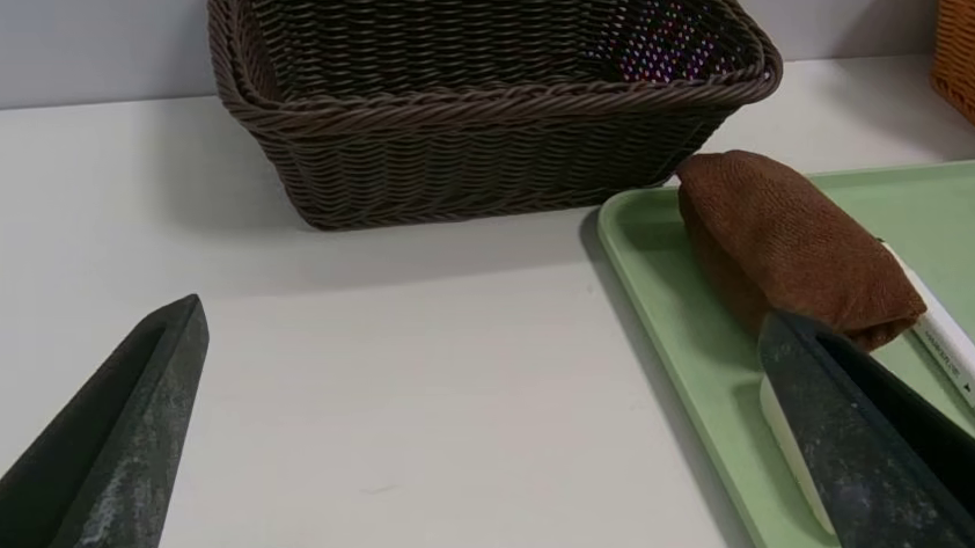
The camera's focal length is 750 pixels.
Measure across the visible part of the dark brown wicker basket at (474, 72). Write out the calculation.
True span ≈ 29.2 cm
Edge pixels: (218, 88), (772, 46)
Span in the image = √((772 - 218)² + (88 - 46)²) = 556 px
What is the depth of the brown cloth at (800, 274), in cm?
37.8
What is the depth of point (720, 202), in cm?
38.6
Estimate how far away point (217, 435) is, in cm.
34.6
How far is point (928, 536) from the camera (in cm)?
8.1
